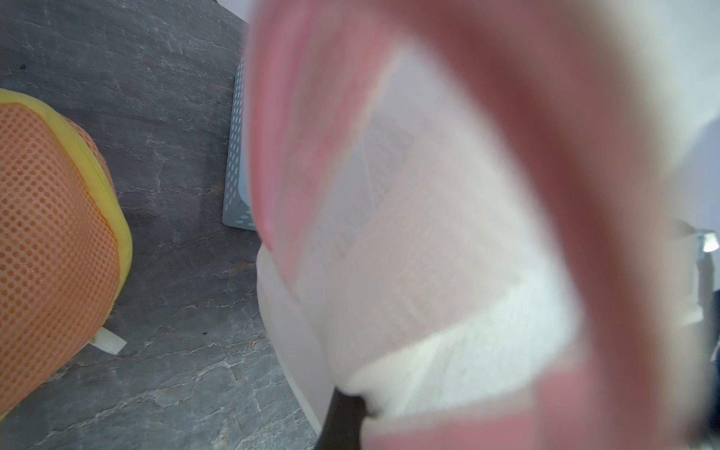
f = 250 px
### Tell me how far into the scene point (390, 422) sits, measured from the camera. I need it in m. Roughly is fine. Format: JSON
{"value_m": 0.06}

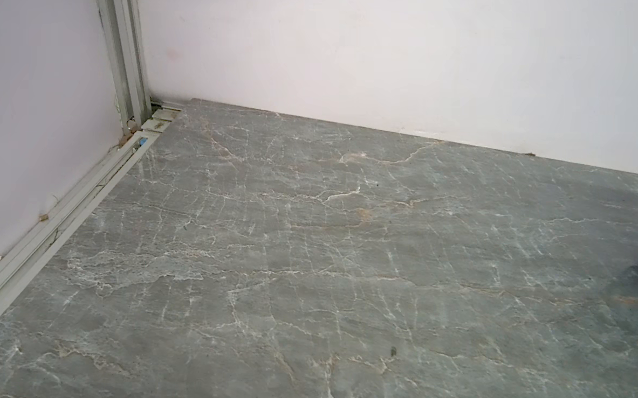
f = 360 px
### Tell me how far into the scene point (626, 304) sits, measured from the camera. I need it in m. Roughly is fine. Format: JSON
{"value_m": 0.29}

